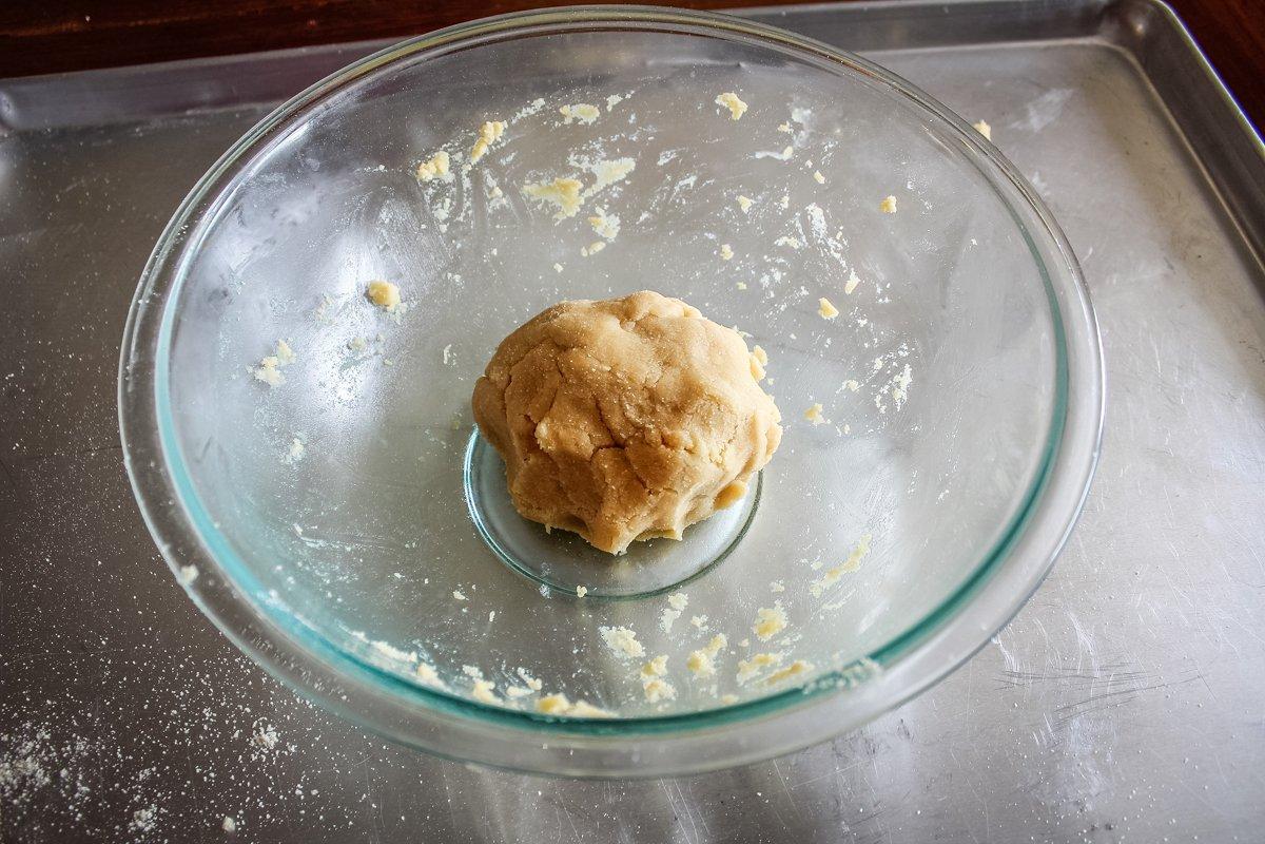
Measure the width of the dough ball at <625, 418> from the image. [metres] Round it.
0.10 m
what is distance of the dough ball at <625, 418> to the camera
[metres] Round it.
0.46 m
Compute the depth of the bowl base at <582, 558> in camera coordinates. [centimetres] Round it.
50 cm
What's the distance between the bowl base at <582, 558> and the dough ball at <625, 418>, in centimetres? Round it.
6 cm
